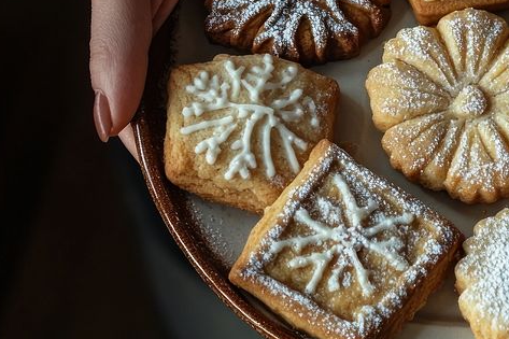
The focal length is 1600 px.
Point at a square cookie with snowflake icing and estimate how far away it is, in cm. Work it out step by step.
Position in the image: (347, 255)
Edge pixels: (243, 249), (452, 262)
Span in pixels = √((452 − 243)² + (262 − 249)²) = 209 px
True span ≈ 7.6 cm
Depth = focal length × true span / span in pixels = 1600 × 7.6 / 209 = 58.2 cm
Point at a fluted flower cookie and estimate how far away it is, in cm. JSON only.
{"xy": [476, 106], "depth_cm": 61.6}
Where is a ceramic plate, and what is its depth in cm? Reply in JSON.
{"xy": [441, 323], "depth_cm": 58.5}
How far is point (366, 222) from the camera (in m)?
0.585
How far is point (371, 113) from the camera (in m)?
0.624
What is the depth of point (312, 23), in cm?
62.3
